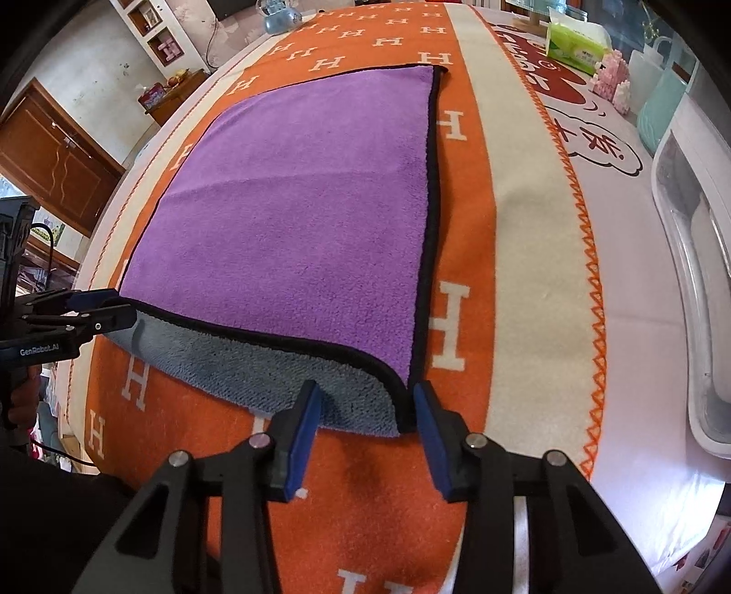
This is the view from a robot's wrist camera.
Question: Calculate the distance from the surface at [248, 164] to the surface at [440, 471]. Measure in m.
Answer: 0.261 m

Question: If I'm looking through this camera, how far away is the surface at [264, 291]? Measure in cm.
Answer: 16.2 cm

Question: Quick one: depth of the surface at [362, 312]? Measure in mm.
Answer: 145 mm

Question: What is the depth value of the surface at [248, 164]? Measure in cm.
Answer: 20.8 cm

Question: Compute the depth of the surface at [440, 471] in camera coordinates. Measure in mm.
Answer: 73 mm

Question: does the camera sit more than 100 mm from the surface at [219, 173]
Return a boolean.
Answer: True

